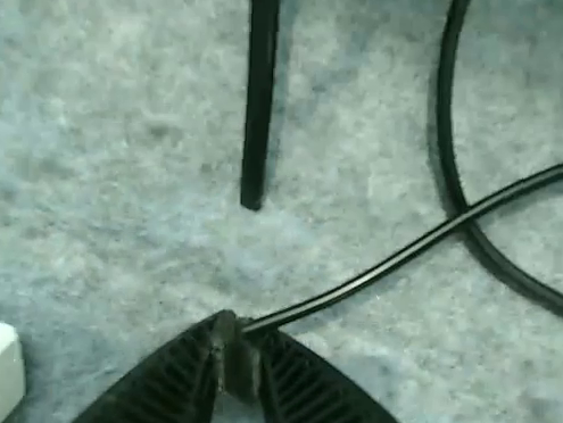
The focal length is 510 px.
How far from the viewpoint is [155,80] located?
4.53 inches

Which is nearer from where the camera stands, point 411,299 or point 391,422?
point 391,422

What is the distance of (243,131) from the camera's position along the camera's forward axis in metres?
0.116

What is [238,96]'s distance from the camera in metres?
0.116

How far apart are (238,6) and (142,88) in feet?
0.090

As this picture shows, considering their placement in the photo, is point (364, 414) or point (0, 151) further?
point (0, 151)

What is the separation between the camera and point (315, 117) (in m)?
0.116

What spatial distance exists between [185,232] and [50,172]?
0.033m

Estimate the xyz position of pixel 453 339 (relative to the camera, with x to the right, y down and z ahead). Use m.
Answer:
(0.041, 0.031, 0.121)

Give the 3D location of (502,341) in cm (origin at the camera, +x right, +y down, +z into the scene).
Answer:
(5.3, 3.1, 12.2)

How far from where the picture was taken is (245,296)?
0.120 metres

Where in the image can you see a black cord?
[404, 249]

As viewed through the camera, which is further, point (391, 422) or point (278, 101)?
point (278, 101)

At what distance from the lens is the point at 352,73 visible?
0.379 ft

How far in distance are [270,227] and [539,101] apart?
0.067 metres

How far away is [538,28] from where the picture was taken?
0.115 meters

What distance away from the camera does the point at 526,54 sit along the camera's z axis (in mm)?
116

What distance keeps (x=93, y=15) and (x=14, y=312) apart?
7.0 cm
